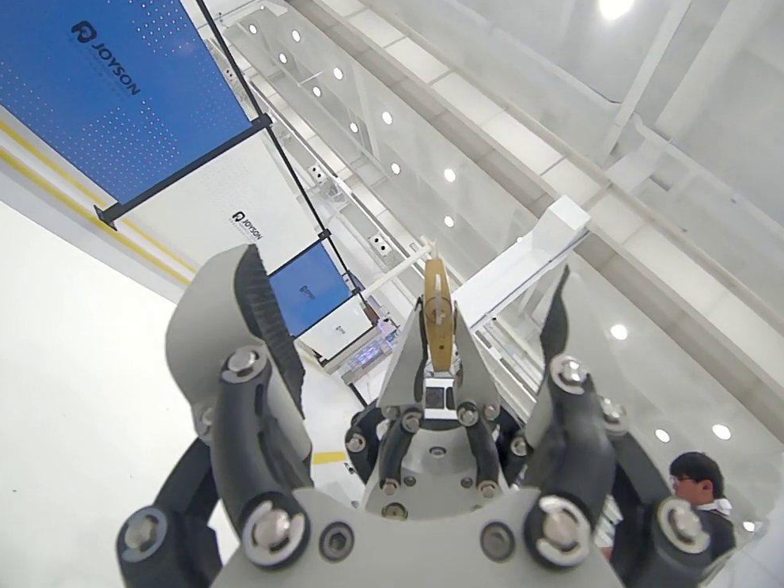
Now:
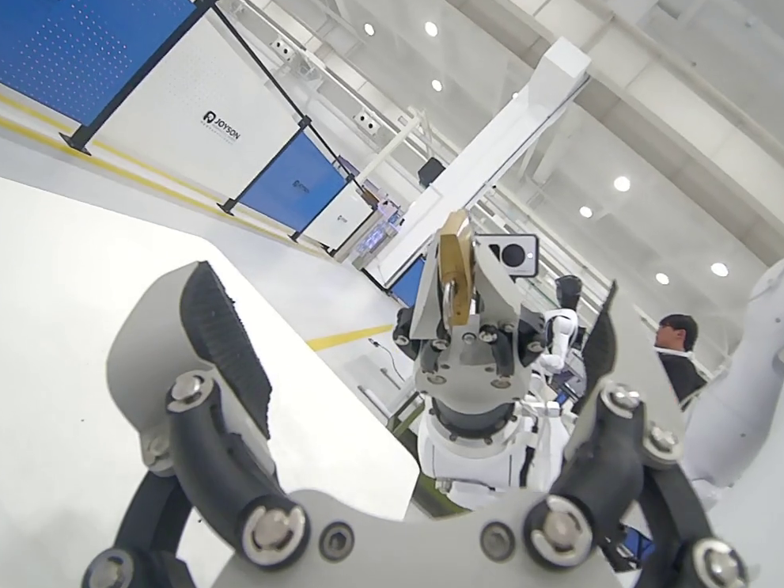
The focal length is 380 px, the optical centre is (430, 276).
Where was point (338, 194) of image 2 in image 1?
[341, 305]
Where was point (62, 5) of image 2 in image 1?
[134, 99]
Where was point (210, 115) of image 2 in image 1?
[240, 215]
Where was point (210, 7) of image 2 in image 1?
[264, 128]
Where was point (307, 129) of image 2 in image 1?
[325, 241]
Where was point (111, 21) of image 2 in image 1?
[173, 122]
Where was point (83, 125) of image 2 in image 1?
[118, 203]
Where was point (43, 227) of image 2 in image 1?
[55, 274]
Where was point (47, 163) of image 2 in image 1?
[74, 229]
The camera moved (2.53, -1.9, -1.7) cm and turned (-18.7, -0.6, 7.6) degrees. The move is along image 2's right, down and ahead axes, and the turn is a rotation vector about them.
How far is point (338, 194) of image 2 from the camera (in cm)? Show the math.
In image 1: (341, 305)
Lens distortion: small
With the camera's turn undone = (341, 305) rotated by (18.7, 0.6, -7.6) degrees = (339, 191)
Disparity in y = 191 - 194 = -3 px, too small to triangulate
Depth by eye ≈ 471.6 cm
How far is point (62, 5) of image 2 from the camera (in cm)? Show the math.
In image 1: (134, 99)
Lens distortion: too large to triangulate
Depth by eye ≈ 153.6 cm
